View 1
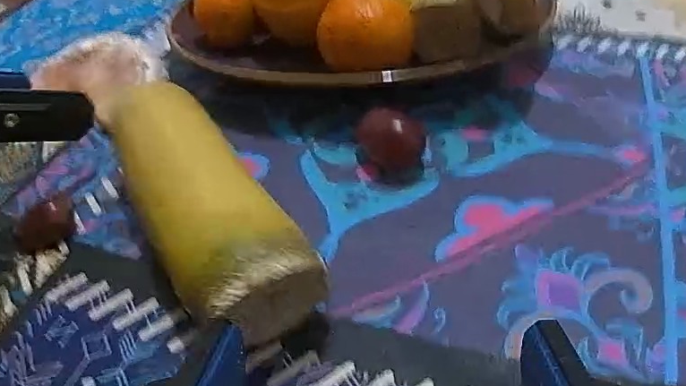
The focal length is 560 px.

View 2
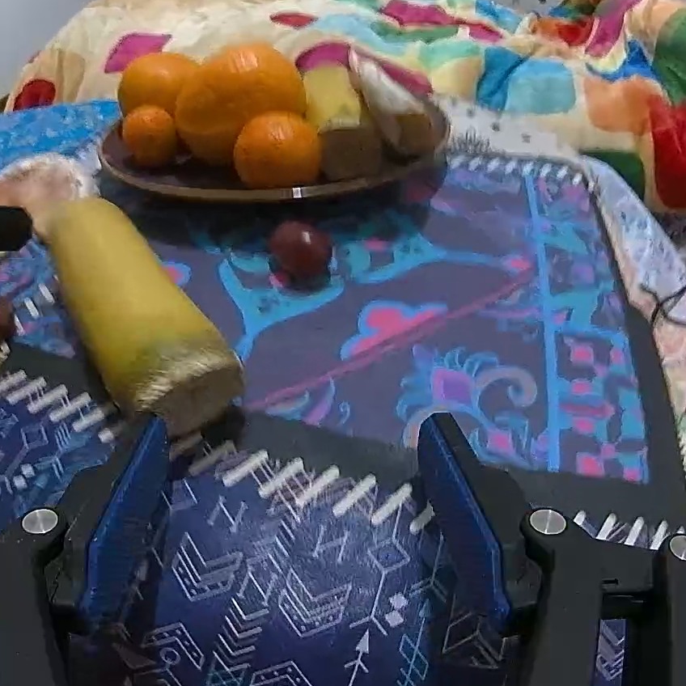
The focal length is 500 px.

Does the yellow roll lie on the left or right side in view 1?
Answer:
Left.
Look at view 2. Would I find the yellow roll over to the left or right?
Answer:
Left.
